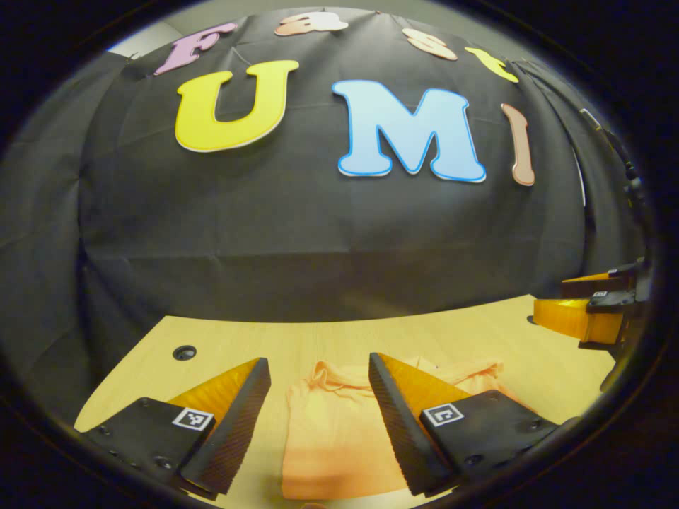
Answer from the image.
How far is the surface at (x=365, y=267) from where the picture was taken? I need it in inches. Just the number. 20.2
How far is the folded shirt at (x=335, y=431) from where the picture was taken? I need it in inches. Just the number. 8.8
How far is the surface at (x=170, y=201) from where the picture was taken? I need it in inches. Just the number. 17.2
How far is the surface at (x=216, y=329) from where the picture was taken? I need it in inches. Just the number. 18.2
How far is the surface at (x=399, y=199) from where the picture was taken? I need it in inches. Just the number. 18.7
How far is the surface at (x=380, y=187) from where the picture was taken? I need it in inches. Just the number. 18.4
